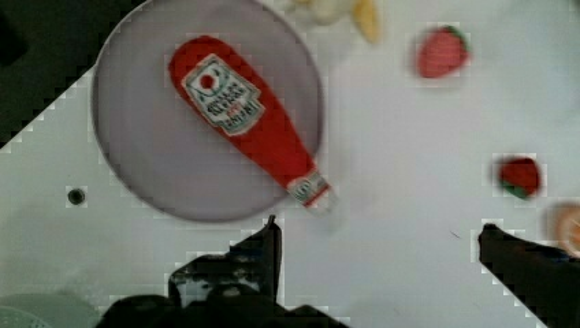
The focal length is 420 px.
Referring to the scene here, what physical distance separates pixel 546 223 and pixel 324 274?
0.808 ft

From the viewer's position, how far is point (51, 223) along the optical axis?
42.5 cm

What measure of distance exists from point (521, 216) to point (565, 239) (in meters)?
0.055

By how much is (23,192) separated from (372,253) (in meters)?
0.360

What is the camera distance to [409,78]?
0.459 metres

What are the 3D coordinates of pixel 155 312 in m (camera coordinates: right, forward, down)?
(-0.031, 0.093, 0.034)

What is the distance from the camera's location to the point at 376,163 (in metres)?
0.450

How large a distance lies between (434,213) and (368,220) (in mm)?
71

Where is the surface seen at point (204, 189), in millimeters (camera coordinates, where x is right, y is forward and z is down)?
(-94, 431, 30)

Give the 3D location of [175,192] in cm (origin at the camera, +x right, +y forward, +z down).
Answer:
(-12.2, 42.7, 3.3)

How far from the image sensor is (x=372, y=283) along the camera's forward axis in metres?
0.441

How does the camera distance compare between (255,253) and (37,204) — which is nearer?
(255,253)

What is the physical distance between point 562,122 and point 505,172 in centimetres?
8.8

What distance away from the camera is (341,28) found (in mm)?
458

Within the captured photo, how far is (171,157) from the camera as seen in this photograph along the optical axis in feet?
1.403

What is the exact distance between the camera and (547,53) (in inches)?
18.50

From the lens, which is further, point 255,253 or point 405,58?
point 405,58

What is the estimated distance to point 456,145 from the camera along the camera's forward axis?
0.456m

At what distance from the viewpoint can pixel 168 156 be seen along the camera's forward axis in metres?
0.427

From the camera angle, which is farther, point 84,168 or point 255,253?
point 84,168

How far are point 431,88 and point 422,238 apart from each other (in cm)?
16.2
